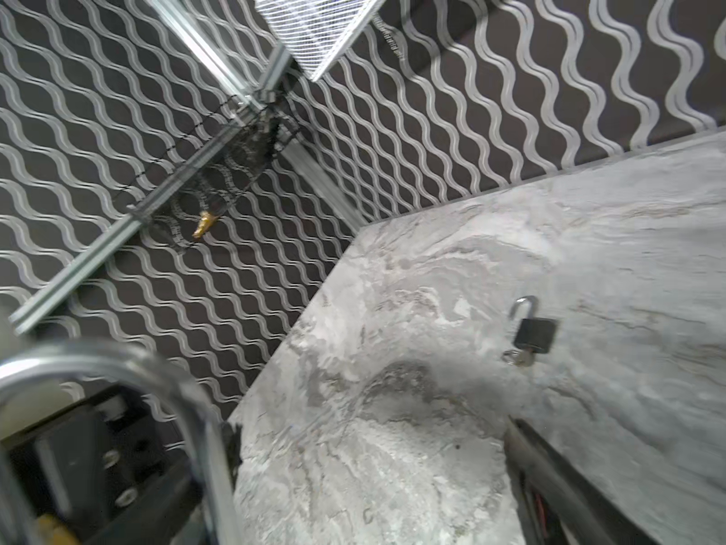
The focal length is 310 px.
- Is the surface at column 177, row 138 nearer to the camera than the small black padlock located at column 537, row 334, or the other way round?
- the small black padlock located at column 537, row 334
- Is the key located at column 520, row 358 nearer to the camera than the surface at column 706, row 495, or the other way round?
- the surface at column 706, row 495
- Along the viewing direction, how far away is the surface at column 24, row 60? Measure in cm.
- 55.2 cm
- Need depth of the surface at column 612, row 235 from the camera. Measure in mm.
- 304 mm
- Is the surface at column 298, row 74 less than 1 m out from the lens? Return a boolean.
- true
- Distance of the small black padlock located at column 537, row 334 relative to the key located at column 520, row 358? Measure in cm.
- 2.7 cm
